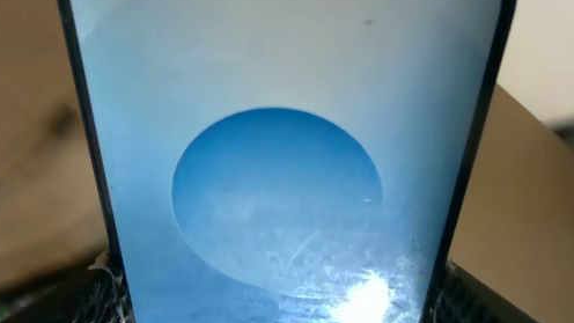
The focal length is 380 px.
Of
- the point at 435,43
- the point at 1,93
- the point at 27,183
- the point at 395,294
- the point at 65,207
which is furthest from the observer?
the point at 65,207

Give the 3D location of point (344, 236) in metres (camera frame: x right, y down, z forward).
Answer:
(0.013, 0.017, 0.086)

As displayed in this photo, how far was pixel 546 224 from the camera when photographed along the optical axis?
85.7 cm

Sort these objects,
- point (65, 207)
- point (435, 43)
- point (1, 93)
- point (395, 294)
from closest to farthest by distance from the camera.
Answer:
point (435, 43)
point (395, 294)
point (1, 93)
point (65, 207)

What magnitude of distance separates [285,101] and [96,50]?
0.036m

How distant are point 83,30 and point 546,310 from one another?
1058 mm

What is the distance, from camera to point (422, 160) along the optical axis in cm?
7.7

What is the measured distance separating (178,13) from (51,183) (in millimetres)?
346

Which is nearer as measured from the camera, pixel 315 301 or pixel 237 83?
pixel 237 83

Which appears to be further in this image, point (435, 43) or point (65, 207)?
point (65, 207)

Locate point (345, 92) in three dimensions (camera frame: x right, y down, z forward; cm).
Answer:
(1.1, -1.3, 7.0)

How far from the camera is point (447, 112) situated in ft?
0.235

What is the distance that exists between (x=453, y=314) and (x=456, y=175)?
3.5 cm

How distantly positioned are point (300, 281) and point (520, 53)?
80.4cm

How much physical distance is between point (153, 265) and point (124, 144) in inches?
1.26

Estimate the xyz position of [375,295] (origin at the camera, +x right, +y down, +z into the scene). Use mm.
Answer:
(22, 33, 94)

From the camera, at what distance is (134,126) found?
7.4 cm

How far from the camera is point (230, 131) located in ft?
0.243

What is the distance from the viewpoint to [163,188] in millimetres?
80

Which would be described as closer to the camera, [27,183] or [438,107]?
[438,107]

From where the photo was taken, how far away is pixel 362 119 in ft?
0.239

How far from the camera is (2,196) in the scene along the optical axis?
308 mm

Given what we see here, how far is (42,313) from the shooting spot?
0.067 metres
